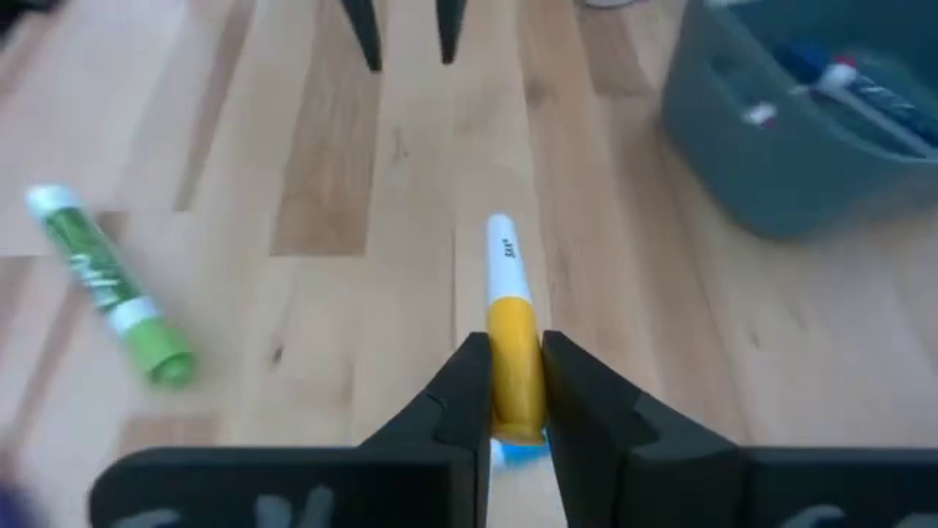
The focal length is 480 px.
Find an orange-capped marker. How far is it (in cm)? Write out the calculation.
Pixel: (510, 330)
Edges: (487, 331), (537, 329)
Apparent size = √((537 − 487)² + (331 − 329)²) = 50 px
True size ≈ 1.1 cm
Distance from the camera = focal length × true size / apparent size = 480 × 1.1 / 50 = 10.6 cm
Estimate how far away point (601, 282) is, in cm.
22.7
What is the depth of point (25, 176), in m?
0.24
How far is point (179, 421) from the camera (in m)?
0.19
